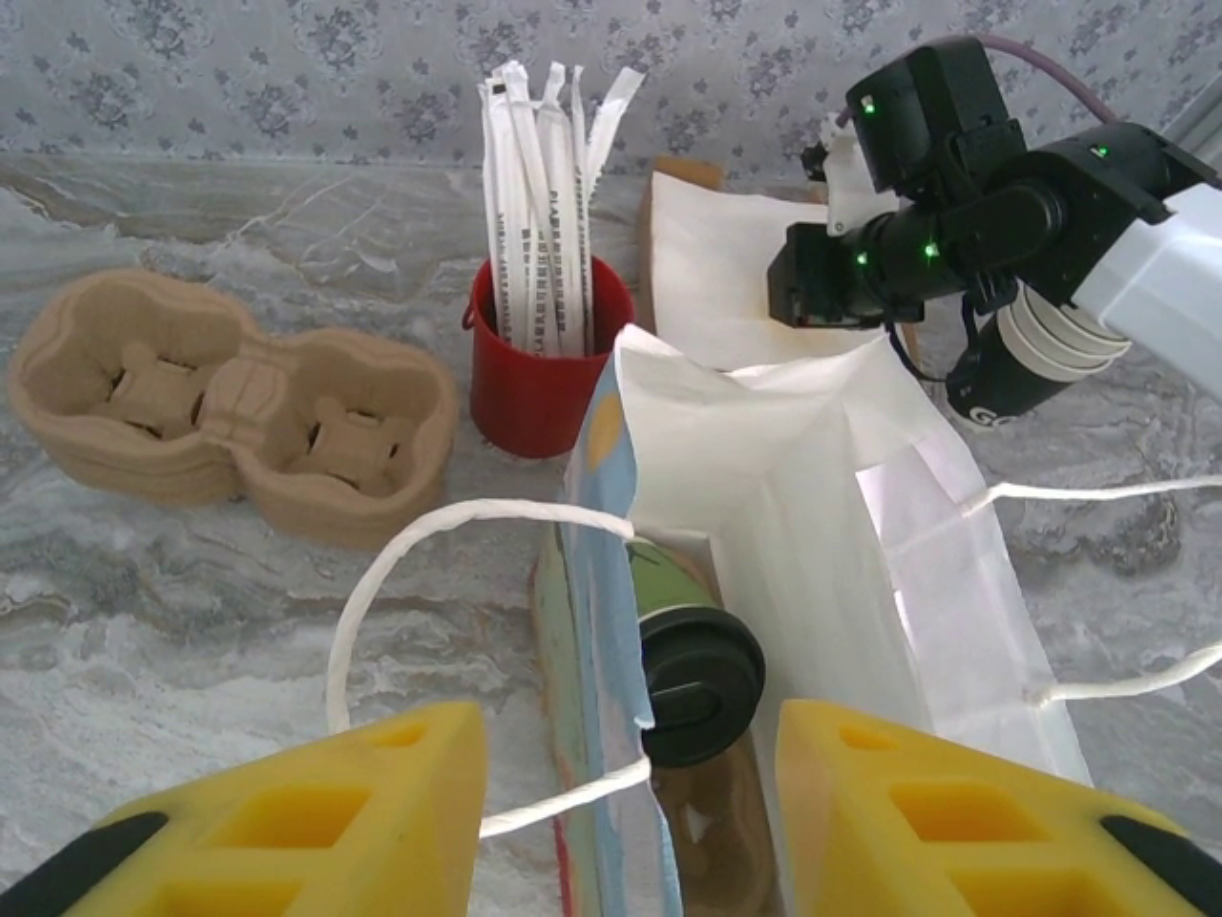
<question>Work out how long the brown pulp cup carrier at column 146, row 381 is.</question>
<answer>215 millimetres.</answer>
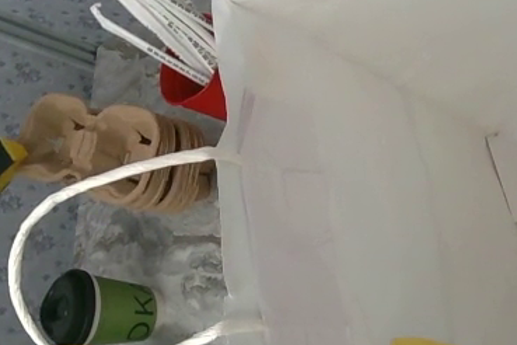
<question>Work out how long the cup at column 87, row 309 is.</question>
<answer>134 millimetres.</answer>
